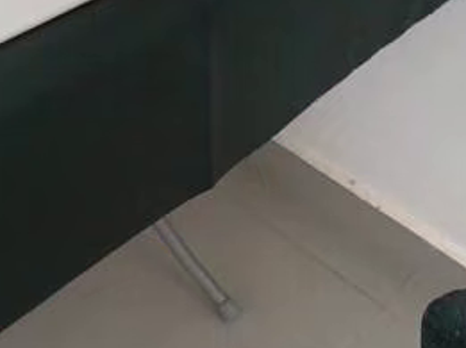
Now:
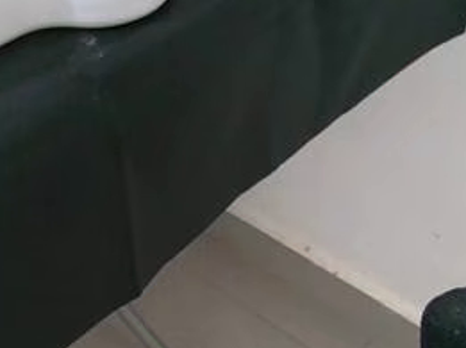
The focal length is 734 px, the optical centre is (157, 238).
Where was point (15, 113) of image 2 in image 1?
[142, 51]
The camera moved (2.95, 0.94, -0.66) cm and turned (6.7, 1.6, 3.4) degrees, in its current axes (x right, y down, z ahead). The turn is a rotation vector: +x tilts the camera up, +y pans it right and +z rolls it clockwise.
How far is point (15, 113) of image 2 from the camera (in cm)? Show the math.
Match in image 1: (142, 51)
Lens distortion: small
Corrected for the turn = (142, 51) rotated by (-6.7, -1.6, -3.4) degrees = (114, 142)
Disparity in x = 114 - 15 = 99 px
Pixels from centre = 114 - 157 = -43 px
Depth = (focal length * move right - pixels from centre * move ahead) / disparity = (734 * 2.95 - (-43) * (-0.66)) / 99 = (2165.3 - 28.38) / 99 = 2136.92 / 99 = 21.6 cm
